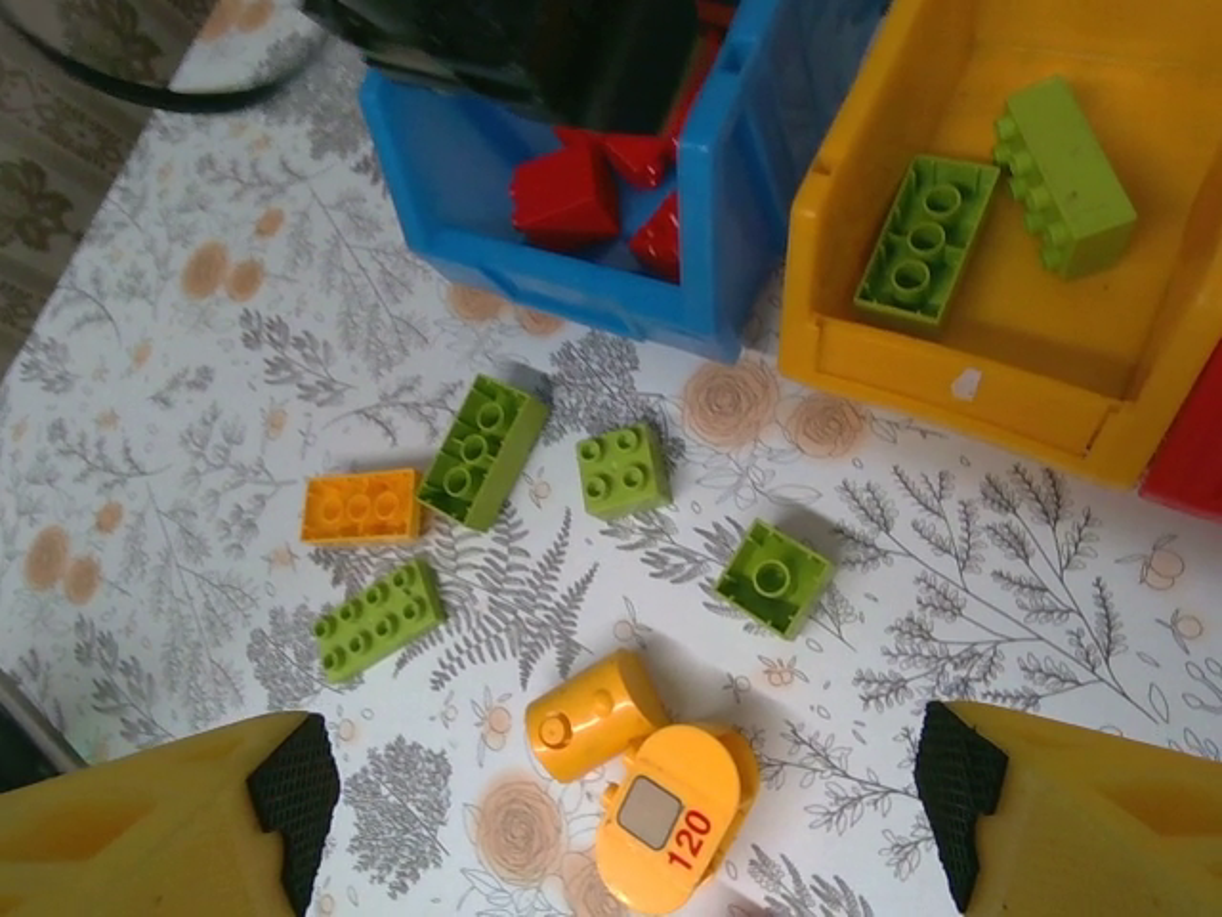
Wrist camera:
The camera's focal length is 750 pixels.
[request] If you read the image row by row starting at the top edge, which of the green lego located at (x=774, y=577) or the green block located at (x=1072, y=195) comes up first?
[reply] The green block.
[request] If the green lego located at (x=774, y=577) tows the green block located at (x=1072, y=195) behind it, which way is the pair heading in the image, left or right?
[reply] Left.
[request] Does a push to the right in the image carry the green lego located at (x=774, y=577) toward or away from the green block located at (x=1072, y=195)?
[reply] Toward.
